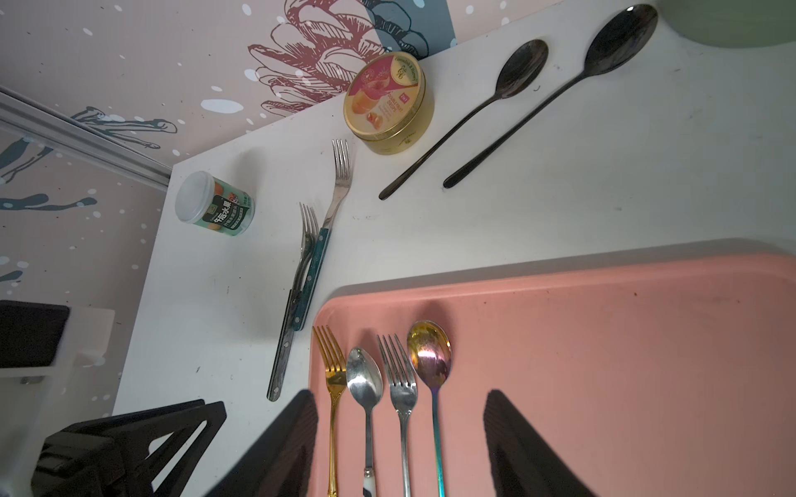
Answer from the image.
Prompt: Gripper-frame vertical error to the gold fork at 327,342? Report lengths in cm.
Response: Down by 12.0 cm.

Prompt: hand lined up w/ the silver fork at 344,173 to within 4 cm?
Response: No.

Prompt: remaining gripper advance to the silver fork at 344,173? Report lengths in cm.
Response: 29.0 cm.

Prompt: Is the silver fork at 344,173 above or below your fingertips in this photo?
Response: Above.

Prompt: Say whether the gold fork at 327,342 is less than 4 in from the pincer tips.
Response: No.

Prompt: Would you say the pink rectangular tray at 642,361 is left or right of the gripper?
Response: Right.

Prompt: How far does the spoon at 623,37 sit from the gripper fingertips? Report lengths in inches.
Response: 12.8 in.

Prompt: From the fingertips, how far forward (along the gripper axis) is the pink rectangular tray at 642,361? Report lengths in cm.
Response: 7.7 cm.

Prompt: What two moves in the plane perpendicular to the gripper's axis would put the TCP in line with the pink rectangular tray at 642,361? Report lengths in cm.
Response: Right by 16.6 cm, down by 6.4 cm.

